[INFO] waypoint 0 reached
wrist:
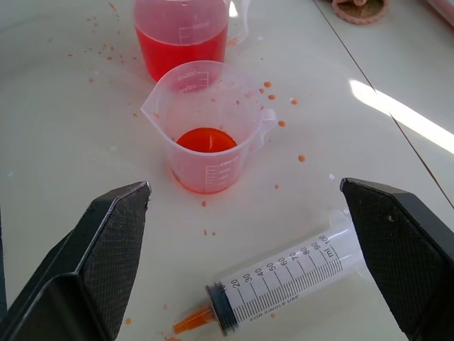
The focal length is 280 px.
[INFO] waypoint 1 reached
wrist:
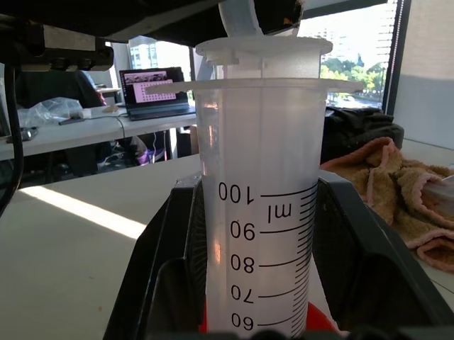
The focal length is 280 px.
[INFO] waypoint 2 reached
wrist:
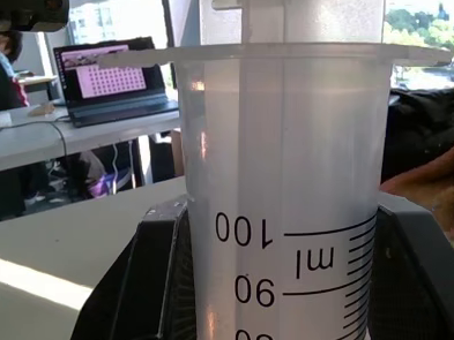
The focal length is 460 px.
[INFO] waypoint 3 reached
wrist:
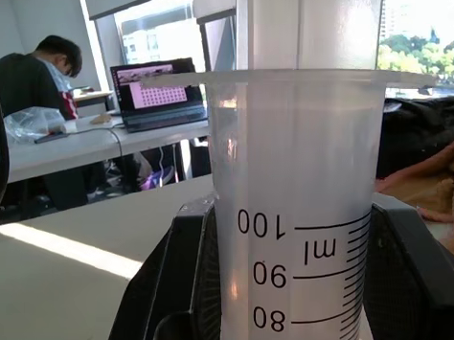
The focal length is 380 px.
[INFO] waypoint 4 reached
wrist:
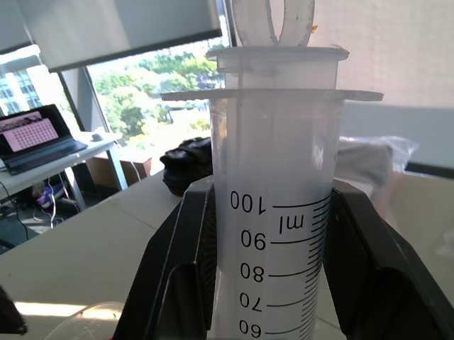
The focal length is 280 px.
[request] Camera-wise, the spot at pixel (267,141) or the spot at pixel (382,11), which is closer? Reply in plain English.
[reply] Of the spot at pixel (267,141) and the spot at pixel (382,11), the camera is closer to the spot at pixel (267,141).
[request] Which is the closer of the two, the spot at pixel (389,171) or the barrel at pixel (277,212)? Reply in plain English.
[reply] Between the spot at pixel (389,171) and the barrel at pixel (277,212), the one that comes first in depth is the barrel at pixel (277,212).
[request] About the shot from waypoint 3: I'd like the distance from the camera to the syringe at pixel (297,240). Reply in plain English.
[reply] Along the camera's viewing axis, the syringe at pixel (297,240) is 0.071 meters out.
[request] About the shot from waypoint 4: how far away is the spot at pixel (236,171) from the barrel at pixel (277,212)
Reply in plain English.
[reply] As the crow flies, the barrel at pixel (277,212) to the spot at pixel (236,171) is 0.015 meters.
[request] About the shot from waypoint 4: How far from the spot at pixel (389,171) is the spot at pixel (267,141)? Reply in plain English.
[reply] The direct distance between the spot at pixel (267,141) and the spot at pixel (389,171) works out to 0.561 meters.
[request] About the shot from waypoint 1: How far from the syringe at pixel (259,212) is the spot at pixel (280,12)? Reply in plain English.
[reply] The Euclidean distance from the spot at pixel (280,12) to the syringe at pixel (259,212) measures 0.054 meters.
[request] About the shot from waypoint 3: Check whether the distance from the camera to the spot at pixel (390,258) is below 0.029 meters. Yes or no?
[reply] No
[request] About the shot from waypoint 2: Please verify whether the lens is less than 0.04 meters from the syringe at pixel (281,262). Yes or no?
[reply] No
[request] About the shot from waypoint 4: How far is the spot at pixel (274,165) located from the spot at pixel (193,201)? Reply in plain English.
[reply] Measured point to point, the spot at pixel (274,165) and the spot at pixel (193,201) are 0.024 meters apart.
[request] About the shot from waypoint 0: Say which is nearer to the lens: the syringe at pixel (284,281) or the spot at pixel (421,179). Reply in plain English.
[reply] Comparing the syringe at pixel (284,281) with the spot at pixel (421,179), the nearer to the camera is the syringe at pixel (284,281).
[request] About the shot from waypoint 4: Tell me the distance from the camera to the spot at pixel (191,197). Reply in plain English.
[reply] The image puts the spot at pixel (191,197) at a depth of 0.079 meters.
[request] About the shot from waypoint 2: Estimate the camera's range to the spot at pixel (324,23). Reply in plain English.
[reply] Relative to the camera, the spot at pixel (324,23) sits at a depth of 0.073 meters.
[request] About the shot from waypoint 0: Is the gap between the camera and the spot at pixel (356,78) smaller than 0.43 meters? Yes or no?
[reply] Yes
